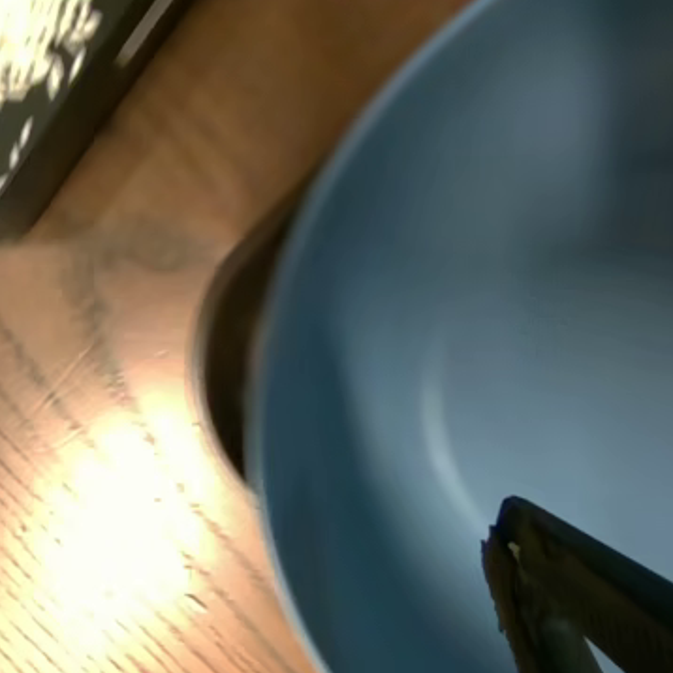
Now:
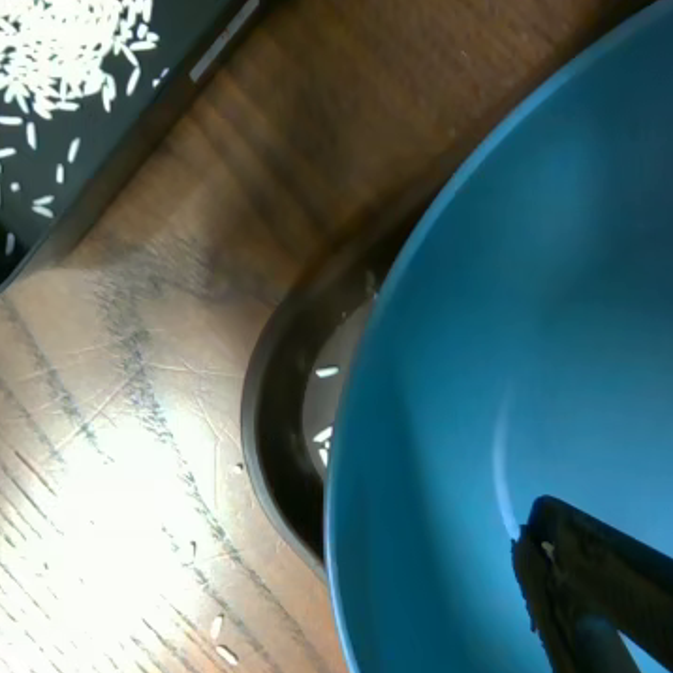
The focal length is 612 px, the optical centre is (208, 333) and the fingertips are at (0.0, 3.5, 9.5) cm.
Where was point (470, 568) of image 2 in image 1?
[413, 530]
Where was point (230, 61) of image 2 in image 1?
[166, 40]
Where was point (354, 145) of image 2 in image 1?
[287, 114]
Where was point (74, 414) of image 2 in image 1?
[41, 383]
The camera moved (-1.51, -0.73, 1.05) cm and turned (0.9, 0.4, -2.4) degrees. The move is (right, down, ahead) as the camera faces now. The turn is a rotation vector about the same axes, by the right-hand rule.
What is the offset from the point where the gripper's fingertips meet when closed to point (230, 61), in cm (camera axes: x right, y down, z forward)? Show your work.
Same point in image 1: (166, 40)
Lens distortion: small
Without the rotation = (166, 40) rotated by (-0.9, -0.4, 2.4) degrees = (174, 50)
Disparity in x = 174 − 230 = -56 px
Pixels from centre = 174 − 208 = -34 px
Depth = (focal length × move right − pixels from centre × move ahead) / disparity = (612 × (-1.51) − (-34) × 1.05) / (-56) = (-924.12 − (-35.7)) / (-56) = -888.42 / (-56) = 15.9 cm
Right of the camera = (x − centre x) × depth / focal length = (230 − 208) × 15.9 / 612 = 0.6 cm
Down from the camera = (y − centre y) × depth / focal length = (61 − 333) × 15.9 / 612 = -7.1 cm
From the fingertips = (right, down, depth) − fingertips = (0.6, -7.1, 15.9) − (0.0, 3.5, 9.5) = (0.6, -10.6, 6.4) cm
Would closing now pinch that exact spot? no
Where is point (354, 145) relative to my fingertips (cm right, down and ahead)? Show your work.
Same point in image 1: (287, 114)
Lens distortion: small
Without the rotation = (287, 114) rotated by (-0.9, -0.4, 2.4) degrees = (291, 128)
Disparity in x = 291 − 354 = -63 px
Pixels from centre = 291 − 208 = 83 px
Depth = (focal length × move right − pixels from centre × move ahead) / disparity = (612 × (-1.51) − 83 × 1.05) / (-63) = (-924.12 − 87.15) / (-63) = -1011.27 / (-63) = 16.1 cm
Right of the camera = (x − centre x) × depth / focal length = (354 − 208) × 16.1 / 612 = 3.8 cm
Down from the camera = (y − centre y) × depth / focal length = (145 − 333) × 16.1 / 612 = -4.9 cm
From the fingertips = (right, down, depth) − fingertips = (3.8, -4.9, 16.1) − (0.0, 3.5, 9.5) = (3.8, -8.4, 6.6) cm
Would closing now pinch that exact spot? no
